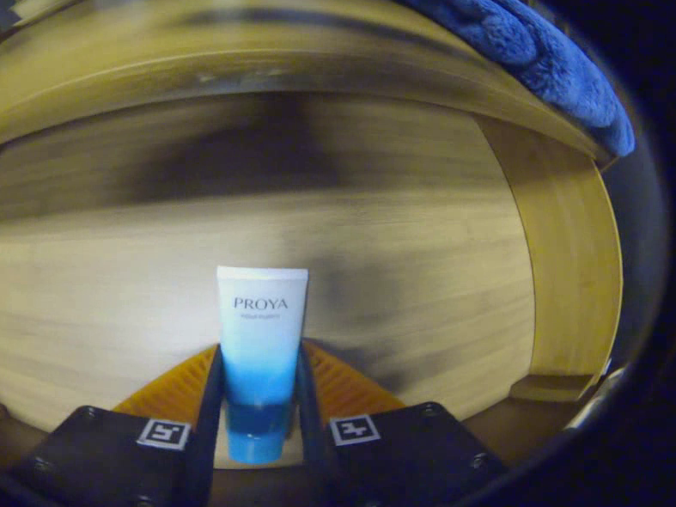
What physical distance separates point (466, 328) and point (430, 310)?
4.1cm

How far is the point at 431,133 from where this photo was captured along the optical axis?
0.234 metres

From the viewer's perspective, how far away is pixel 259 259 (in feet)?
0.541

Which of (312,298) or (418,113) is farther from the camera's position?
(418,113)

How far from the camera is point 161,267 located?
0.478ft

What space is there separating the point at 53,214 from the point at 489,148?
41.2 centimetres

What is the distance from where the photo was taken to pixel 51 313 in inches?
4.35

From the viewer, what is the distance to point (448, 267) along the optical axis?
0.200 m

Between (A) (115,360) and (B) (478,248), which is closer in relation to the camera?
(A) (115,360)

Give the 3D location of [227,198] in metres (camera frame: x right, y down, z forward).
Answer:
(-0.070, -0.042, 0.168)

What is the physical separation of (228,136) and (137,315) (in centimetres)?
15.8

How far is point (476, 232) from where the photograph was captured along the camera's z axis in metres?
0.217

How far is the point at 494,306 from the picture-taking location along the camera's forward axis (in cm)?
20.6

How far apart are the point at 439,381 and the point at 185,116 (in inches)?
11.90

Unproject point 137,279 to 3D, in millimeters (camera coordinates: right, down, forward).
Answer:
(-120, 20, 139)

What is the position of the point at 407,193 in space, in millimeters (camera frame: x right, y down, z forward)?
(55, -50, 206)

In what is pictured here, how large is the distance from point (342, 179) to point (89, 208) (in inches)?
7.27

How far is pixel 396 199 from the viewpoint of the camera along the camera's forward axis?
202mm

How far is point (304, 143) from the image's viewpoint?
19.4 cm

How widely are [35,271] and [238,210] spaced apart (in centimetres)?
16.6

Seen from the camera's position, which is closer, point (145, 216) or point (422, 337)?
point (145, 216)
